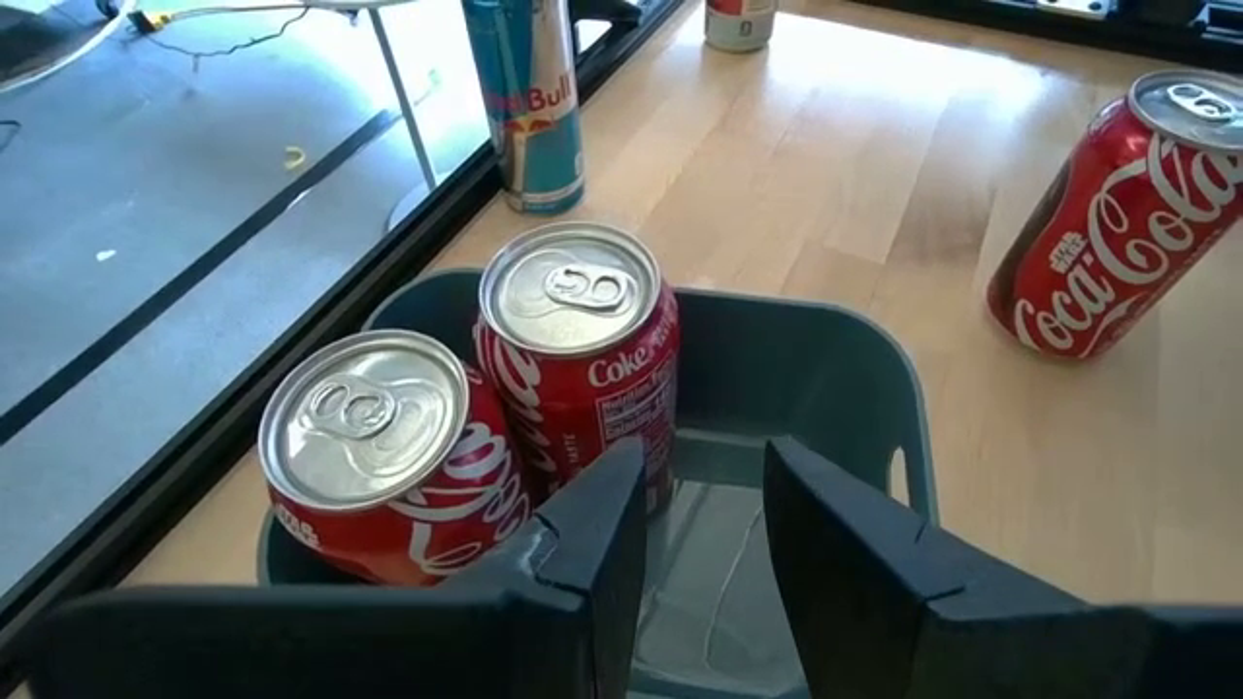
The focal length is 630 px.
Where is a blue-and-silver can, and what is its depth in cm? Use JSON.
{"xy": [546, 175], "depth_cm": 37.3}
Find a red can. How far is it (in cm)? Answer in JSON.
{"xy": [1141, 204], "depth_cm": 24.2}
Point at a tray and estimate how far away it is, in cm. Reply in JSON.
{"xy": [791, 367], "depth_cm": 26.5}
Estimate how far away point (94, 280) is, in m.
1.595
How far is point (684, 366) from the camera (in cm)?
27.6
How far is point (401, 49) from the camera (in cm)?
217.4
